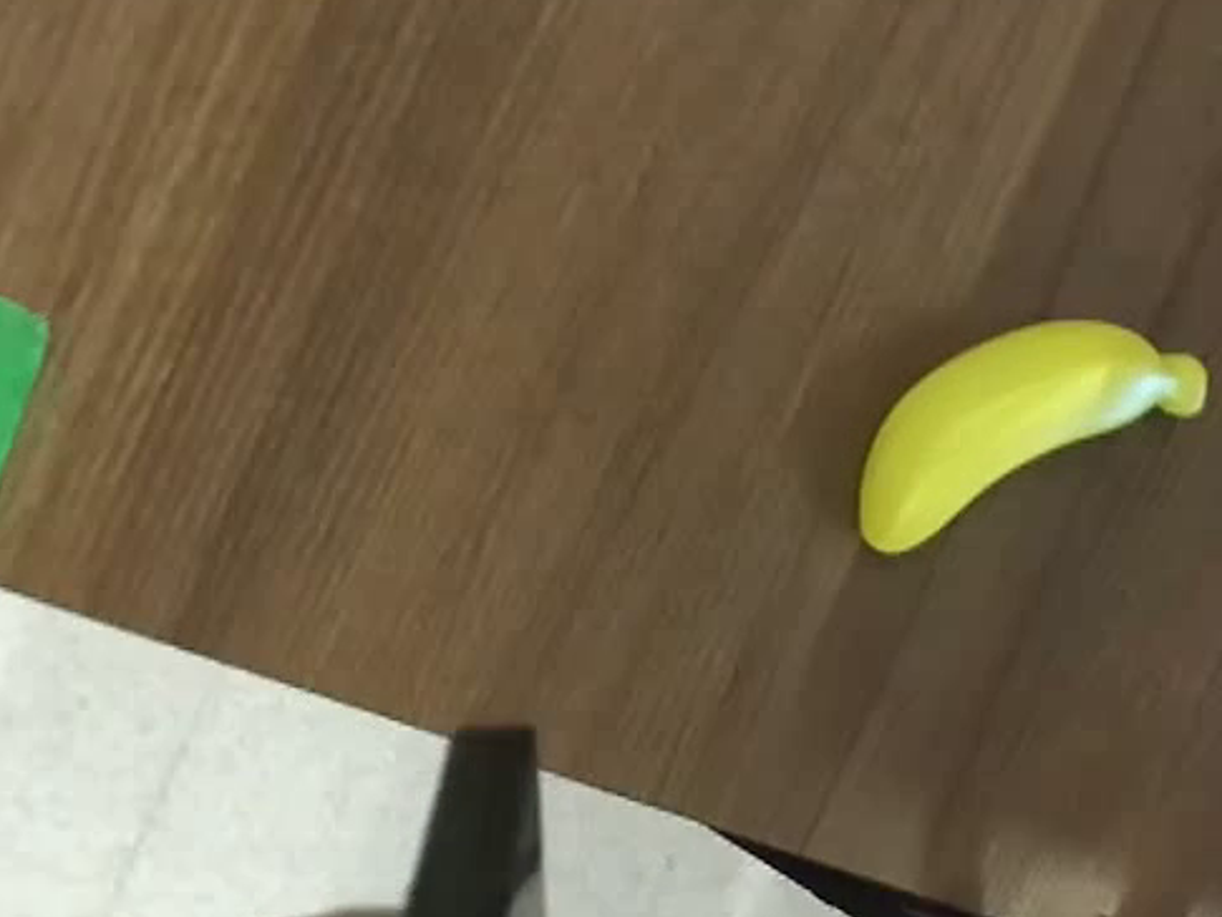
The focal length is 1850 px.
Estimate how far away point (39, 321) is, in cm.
39.4
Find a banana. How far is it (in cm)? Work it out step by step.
Position in the image: (1011, 427)
Opposite edges: (857, 489), (1154, 347)
Span in the image = sqrt((1154 - 857)^2 + (489 - 347)^2) = 329 px
True span: about 8.7 cm
Depth = focal length * true span / span in the image = 1850 * 8.7 / 329 = 48.9 cm
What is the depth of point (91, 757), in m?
1.175
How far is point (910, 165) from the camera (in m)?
0.464
